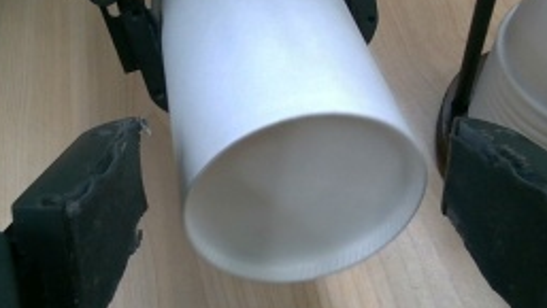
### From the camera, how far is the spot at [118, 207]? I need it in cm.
The distance from the camera to the spot at [118, 207] is 8.1 centimeters.

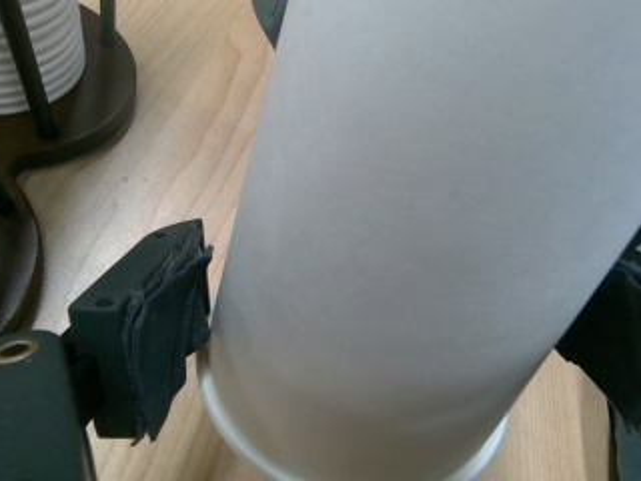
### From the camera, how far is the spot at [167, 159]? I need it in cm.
The distance from the camera to the spot at [167, 159] is 20.4 centimeters.

